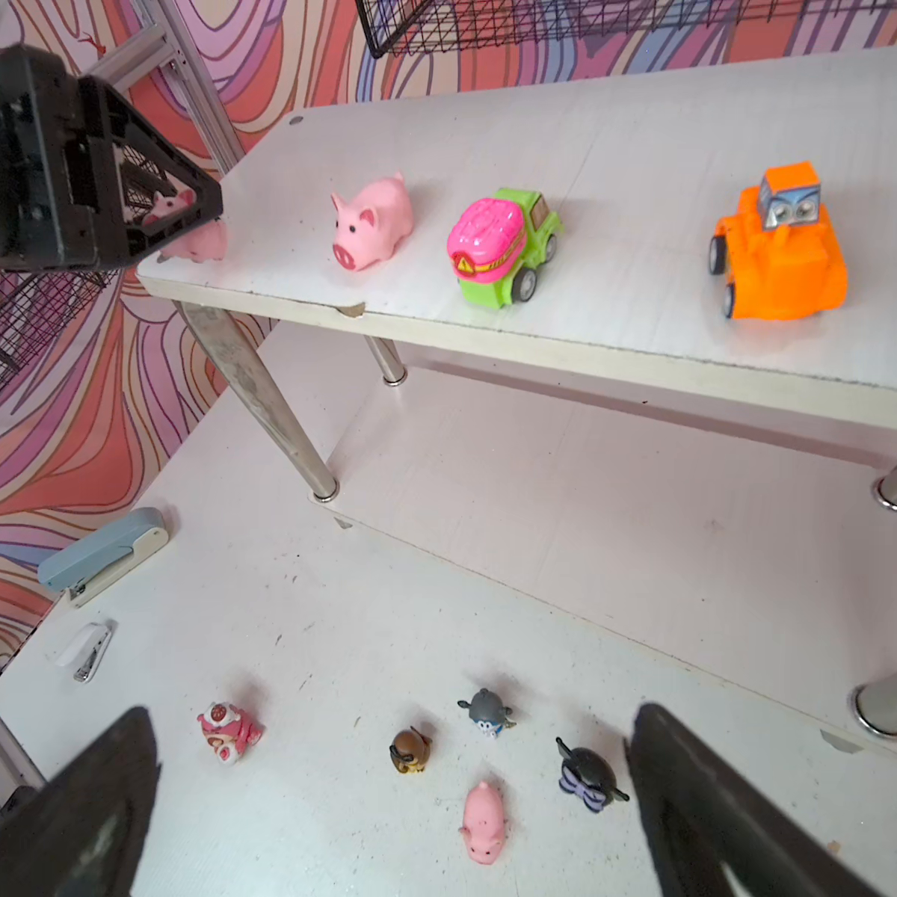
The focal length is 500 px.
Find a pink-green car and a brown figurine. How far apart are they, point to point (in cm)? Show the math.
Pink-green car: pixel (501, 244), depth: about 19.2 cm
Brown figurine: pixel (411, 745), depth: about 42.0 cm
Difference across the image: about 30.6 cm
Depth difference = 42.0 - 19.2 = 22.8 cm
Straight-line distance = sqrt(difference across the image^2 + depth difference^2) = sqrt(30.6^2 + 22.8^2) = 38.2 cm
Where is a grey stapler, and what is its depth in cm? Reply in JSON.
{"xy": [93, 562], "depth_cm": 63.1}
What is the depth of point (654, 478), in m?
0.456
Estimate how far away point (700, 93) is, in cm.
26.3
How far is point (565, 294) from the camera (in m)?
0.210
